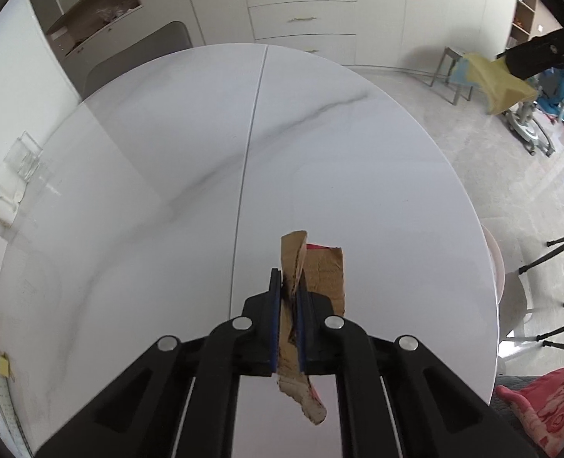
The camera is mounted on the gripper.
How far off is the point at [447, 71] from whoever took this picture (cm)? Roughly 140.6 cm
What's the range from the camera to the point at [348, 114] (cm)? Roughly 26.3 cm
Report the depth value at the point at [473, 257]. Use cm. Roughly 16.6 cm
If you measured straight from the point at [172, 182] to the point at [447, 71] with a ruler, what would you get (cm)? Roughly 244.6 cm
What's the camera depth reading for the point at [201, 235] (cm)? Roughly 21.3 cm
What's the distance between the point at [348, 114] and the point at [201, 235] (cm)? Roughly 22.2 cm
Looking at this photo, would you say the point at [89, 219] is nearer to the camera than the point at [354, 249]? True or false? False
